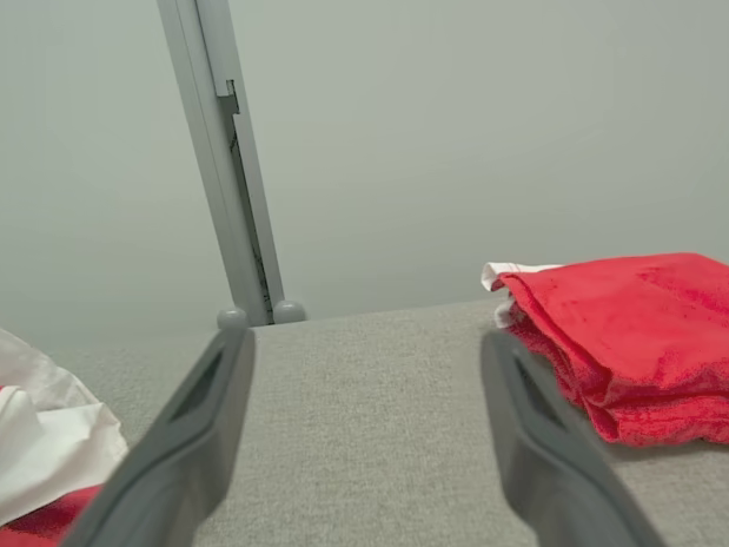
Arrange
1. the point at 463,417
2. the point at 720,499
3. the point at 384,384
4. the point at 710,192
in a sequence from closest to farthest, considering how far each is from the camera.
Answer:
the point at 720,499 < the point at 463,417 < the point at 384,384 < the point at 710,192

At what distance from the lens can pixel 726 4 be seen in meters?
0.566

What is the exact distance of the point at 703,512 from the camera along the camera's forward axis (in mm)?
215

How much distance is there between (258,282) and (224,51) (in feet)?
0.846

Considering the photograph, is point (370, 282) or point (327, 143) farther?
point (370, 282)

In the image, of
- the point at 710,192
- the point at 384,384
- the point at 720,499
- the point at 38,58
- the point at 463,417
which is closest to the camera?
the point at 720,499

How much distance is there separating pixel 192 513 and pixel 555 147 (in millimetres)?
618

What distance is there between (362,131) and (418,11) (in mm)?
127

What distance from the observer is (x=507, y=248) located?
0.672 meters

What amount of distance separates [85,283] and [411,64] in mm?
451

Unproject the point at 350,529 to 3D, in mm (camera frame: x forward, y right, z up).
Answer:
(223, -6, -103)

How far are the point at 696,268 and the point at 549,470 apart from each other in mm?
305

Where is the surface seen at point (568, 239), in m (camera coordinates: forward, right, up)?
(0.667, 0.237, 0.039)

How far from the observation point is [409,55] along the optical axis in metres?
0.591

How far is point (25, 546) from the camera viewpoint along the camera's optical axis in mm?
203

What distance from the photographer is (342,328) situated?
40.1 centimetres

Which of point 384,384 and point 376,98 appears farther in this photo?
point 376,98

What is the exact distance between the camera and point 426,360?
33.9cm

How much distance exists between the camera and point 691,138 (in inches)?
24.33

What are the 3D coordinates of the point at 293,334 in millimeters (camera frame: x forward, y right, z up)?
(402, -49, -42)

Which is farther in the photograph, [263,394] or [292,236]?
[292,236]

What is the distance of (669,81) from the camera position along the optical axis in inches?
23.45

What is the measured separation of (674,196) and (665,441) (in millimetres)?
489
